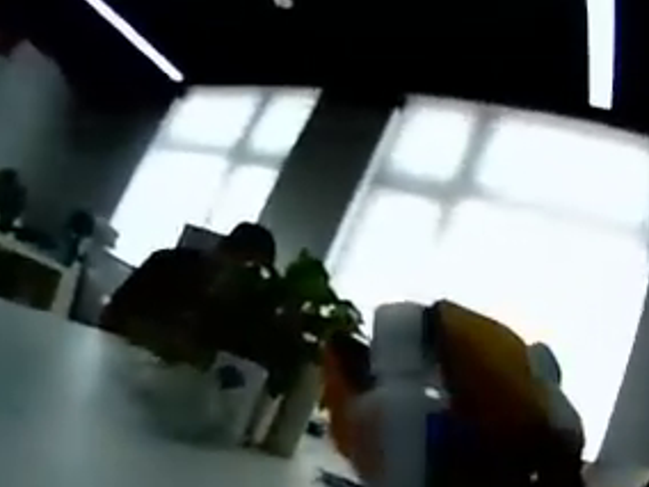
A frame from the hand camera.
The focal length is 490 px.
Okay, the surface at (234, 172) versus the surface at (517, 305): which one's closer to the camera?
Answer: the surface at (517, 305)
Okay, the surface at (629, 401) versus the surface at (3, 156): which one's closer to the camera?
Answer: the surface at (629, 401)
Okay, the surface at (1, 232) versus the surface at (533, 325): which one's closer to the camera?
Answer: the surface at (533, 325)
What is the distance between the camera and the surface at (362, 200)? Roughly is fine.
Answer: 3.3 m
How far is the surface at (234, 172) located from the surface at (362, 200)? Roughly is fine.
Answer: 1.3 m
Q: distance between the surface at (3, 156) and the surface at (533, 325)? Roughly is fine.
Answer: 5.4 m
